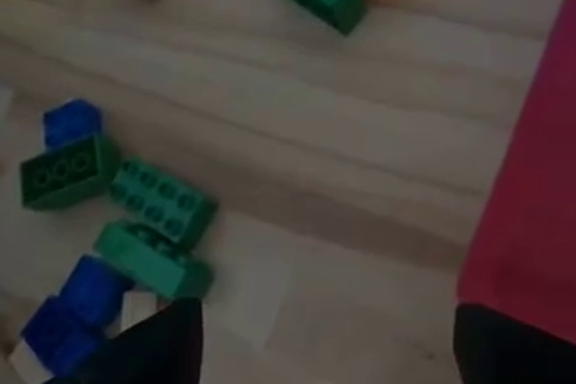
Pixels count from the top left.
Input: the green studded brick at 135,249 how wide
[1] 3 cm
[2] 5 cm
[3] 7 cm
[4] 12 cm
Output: 1
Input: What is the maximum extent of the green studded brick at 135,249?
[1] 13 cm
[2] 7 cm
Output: 2
